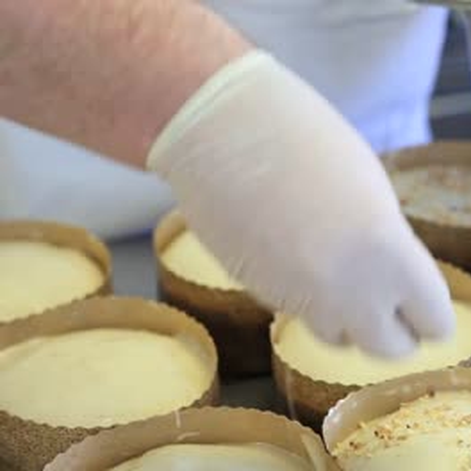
Let me know whether the white latex glove is farther from the camera than 2 meters.

no

Guess how far the surface at [150, 81] is from the lens.

approximately 0.798 meters

The surface at [368, 311] to the white latex glove at [302, 209], how far?

approximately 0.057 meters

what depth is the surface at [143, 40] at

approximately 0.796 meters

distance from camera to the surface at [404, 338]?

approximately 0.820 meters

the surface at [368, 311] further than 0.5 meters from cam

yes

